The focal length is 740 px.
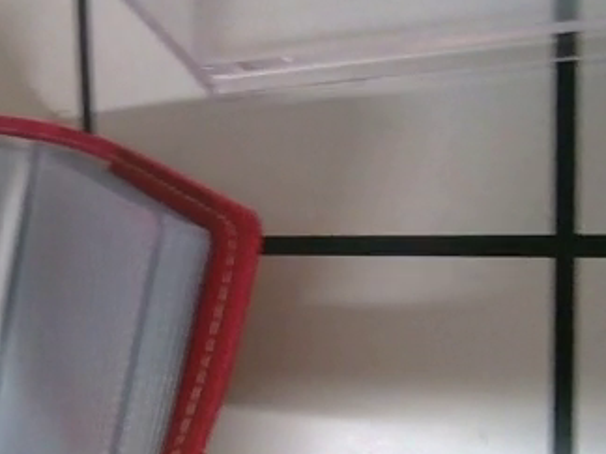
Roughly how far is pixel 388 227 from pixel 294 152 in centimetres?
2.4

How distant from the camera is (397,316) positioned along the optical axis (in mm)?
145

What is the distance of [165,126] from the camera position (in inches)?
6.30

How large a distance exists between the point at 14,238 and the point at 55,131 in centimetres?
2.5

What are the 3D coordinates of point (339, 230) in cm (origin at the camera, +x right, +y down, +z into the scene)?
(0.7, 0.1, 14.8)

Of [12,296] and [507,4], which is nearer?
[507,4]

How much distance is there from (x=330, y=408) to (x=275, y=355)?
0.015 m

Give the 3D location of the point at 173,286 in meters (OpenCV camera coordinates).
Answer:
(-0.021, 0.010, 0.120)

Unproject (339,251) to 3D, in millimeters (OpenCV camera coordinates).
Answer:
(7, 5, 148)

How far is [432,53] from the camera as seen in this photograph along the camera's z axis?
0.460 feet

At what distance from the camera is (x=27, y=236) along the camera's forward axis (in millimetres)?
157

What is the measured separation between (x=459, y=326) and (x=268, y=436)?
0.046 meters

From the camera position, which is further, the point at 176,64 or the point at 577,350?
the point at 176,64

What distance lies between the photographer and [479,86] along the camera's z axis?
13.8 centimetres

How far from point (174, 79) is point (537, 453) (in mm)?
103

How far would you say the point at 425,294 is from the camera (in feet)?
0.470

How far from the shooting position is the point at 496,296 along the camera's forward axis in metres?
0.139

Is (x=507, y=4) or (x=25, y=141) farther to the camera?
(x=25, y=141)

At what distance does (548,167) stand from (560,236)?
1.2cm

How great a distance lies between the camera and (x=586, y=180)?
0.134 meters

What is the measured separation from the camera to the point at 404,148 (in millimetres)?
143
